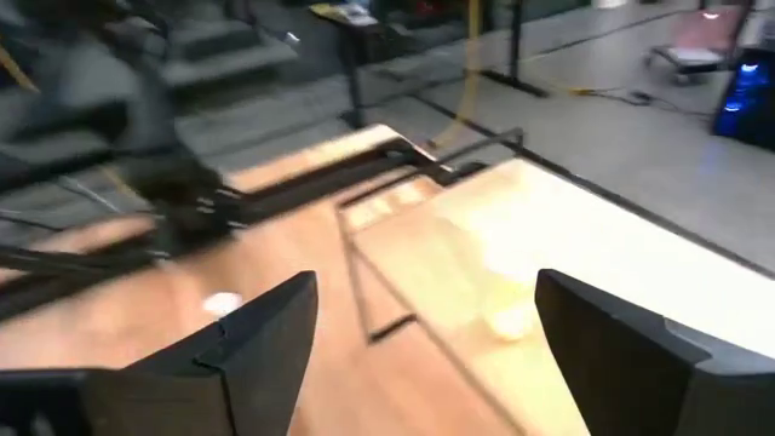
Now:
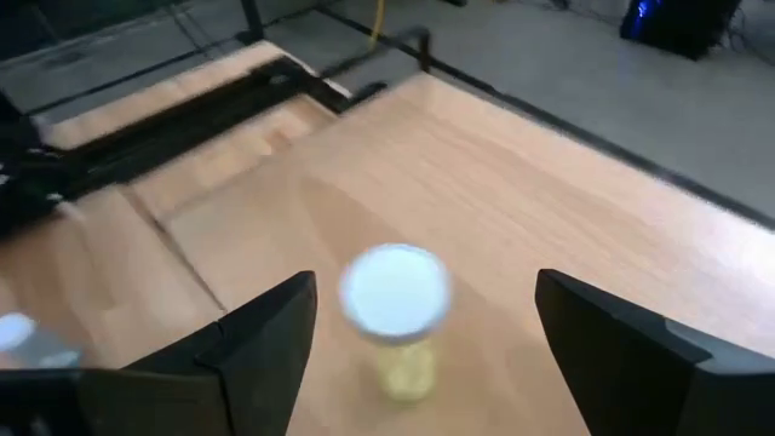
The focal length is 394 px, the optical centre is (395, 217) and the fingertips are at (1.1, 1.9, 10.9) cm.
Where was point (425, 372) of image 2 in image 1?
[521, 321]
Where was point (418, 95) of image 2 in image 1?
[512, 172]
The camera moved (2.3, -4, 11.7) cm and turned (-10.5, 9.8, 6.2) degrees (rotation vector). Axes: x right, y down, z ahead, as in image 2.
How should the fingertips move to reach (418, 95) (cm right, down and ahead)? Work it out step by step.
Same point in image 1: (512, 172)
Lens distortion: small
With the camera's turn undone = (512, 172) rotated by (10.5, -9.8, -6.2) degrees = (435, 90)
Shift in x = 435 - 418 = 17 px
Pixels from centre = 435 - 395 = 40 px
Depth = (focal length × move right - pixels from centre × move ahead) / shift = (394 × 2.3 - 40 × 11.7) / 17 = (906.2 - 468) / 17 = 438.2 / 17 = 25.8 cm
Right of the camera = (x - centre x) × depth / focal length = (418 - 395) × 25.8 / 394 = 1.5 cm
Down from the camera = (y - centre y) × depth / focal length = (95 - 217) × 25.8 / 394 = -8.0 cm
Offset = (right, down, depth) - fingertips = (1.5, -8.0, 25.8) - (1.1, 1.9, 10.9) = (0.4, -9.9, 14.9) cm
Between the fingers? no
